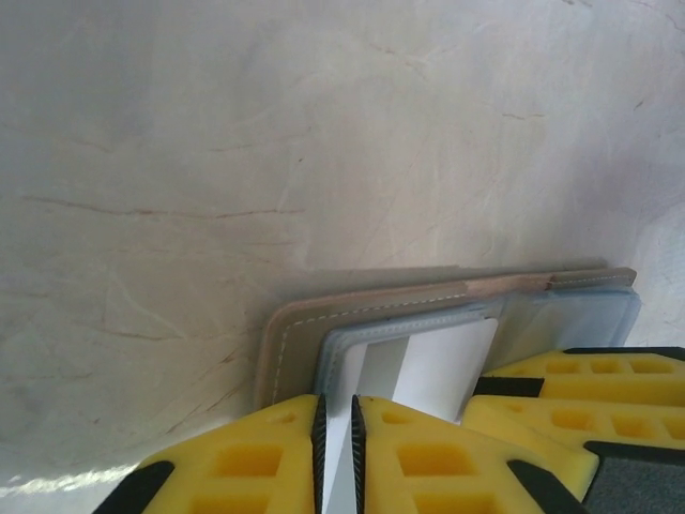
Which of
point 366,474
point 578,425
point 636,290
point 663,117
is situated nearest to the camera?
point 366,474

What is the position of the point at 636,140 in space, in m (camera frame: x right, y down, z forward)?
(0.100, -0.039, 0.139)

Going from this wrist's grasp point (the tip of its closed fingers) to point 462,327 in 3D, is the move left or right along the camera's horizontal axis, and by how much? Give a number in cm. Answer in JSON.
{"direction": "right", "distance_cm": 3.4}

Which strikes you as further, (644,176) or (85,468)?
(644,176)

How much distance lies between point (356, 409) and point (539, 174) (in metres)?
0.084

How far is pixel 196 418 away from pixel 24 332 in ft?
0.125

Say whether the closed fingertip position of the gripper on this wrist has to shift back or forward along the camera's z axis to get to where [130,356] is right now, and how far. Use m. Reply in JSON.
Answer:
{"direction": "back", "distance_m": 0.017}

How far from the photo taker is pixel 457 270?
11.6 centimetres

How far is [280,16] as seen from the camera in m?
0.066

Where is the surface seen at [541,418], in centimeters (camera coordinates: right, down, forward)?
(5.3, 4.2, 10.8)

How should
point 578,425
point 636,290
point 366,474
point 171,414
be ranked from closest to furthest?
point 366,474, point 171,414, point 578,425, point 636,290

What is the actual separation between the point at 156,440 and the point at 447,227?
8.2 centimetres

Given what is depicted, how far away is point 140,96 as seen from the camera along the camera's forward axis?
0.199 feet

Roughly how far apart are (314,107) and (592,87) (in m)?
0.087

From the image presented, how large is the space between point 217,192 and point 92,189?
0.74 inches

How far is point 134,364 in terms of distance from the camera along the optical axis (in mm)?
77

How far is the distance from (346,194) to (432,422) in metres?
0.046

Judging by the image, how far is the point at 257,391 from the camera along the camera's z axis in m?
0.091

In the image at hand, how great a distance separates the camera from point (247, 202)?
76mm

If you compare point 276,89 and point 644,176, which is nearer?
point 276,89

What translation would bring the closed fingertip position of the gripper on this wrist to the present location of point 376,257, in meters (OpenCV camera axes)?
(0.008, -0.035, 0.005)

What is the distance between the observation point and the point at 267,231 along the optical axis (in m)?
0.080

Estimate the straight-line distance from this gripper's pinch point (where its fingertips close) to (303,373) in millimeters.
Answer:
13

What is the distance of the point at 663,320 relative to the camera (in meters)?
0.233

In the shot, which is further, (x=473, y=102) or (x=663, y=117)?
(x=663, y=117)

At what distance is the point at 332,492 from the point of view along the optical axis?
0.112 m

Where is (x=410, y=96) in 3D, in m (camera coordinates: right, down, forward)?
(0.015, -0.033, 0.085)
